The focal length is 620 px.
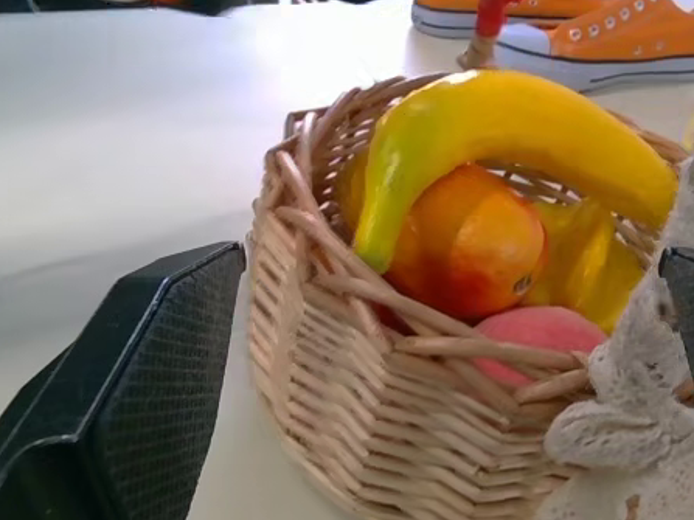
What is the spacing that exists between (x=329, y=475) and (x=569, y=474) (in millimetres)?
80

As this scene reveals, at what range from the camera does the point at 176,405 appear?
7.5cm

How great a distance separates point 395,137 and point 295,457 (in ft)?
0.37

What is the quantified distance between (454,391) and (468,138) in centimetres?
9.3

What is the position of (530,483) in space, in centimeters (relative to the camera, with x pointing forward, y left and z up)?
(16.4, -5.0, -6.1)

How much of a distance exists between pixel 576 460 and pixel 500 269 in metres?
0.09

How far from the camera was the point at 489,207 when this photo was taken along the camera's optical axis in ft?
0.70

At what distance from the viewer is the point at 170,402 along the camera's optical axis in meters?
0.07

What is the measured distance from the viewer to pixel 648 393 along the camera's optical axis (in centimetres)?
12.7

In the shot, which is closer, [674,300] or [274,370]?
[674,300]

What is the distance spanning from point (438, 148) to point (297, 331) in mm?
76

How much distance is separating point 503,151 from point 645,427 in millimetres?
116

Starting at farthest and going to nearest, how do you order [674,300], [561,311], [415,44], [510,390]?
1. [415,44]
2. [561,311]
3. [510,390]
4. [674,300]

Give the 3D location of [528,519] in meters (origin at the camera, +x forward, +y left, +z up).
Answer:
(0.175, -0.053, -0.075)

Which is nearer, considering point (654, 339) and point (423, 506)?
point (654, 339)

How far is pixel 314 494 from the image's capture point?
0.23 metres

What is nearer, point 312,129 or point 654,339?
point 654,339

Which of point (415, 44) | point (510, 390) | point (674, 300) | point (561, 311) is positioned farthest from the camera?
point (415, 44)

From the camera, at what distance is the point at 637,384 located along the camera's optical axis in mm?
127

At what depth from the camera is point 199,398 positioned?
83mm

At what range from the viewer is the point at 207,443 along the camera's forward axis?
0.09m

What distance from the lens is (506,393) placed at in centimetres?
14.5

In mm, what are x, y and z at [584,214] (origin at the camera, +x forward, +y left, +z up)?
(252, -100, 19)
